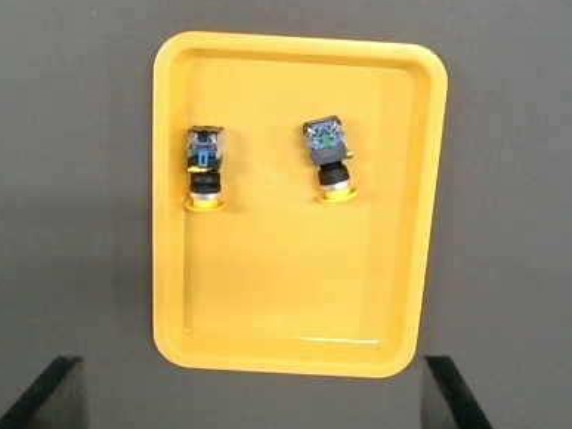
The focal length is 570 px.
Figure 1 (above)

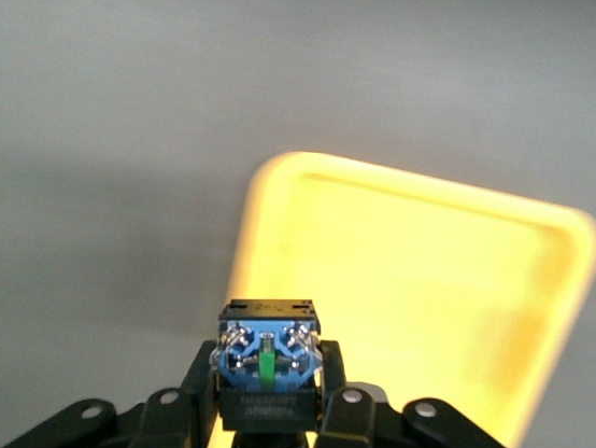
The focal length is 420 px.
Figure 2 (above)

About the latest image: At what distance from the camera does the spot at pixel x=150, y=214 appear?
Somewhere near 339 millimeters.
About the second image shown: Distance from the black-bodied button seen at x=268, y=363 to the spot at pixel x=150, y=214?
About 241 millimeters apart.
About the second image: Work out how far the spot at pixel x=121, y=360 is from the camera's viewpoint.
The spot at pixel x=121, y=360 sits about 376 millimeters away.
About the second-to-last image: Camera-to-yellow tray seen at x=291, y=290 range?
Somewhere near 595 millimeters.
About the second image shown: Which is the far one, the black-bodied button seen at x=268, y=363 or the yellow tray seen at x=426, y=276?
The yellow tray, I'd say.
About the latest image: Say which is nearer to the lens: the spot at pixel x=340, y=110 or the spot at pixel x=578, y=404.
The spot at pixel x=340, y=110 is nearer the lens.
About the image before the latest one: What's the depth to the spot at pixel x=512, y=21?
Around 515 millimeters.
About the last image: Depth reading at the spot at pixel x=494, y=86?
Close to 314 millimeters.
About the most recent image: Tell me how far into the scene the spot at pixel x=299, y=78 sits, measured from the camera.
Depth: 312 millimeters.
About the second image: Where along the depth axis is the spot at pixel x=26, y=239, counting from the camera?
345 millimeters, roughly.
